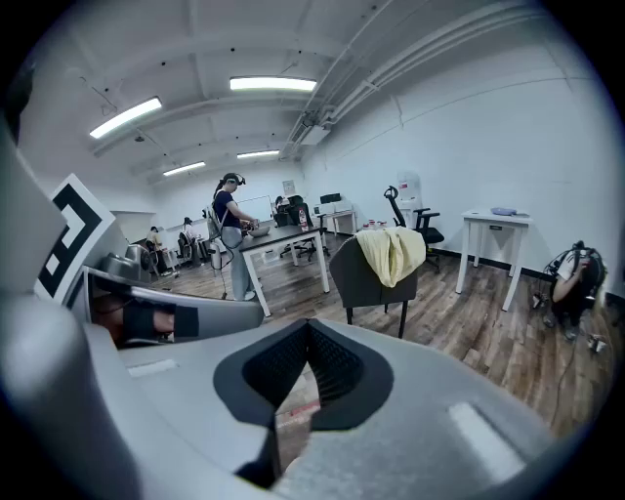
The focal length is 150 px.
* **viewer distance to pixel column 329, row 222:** 4.6 m
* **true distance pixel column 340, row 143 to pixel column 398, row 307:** 3.7 m
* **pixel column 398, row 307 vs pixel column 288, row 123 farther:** pixel column 288, row 123
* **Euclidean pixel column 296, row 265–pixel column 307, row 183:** 3.9 m
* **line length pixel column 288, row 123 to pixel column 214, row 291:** 4.3 m
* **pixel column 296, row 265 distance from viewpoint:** 2.6 m
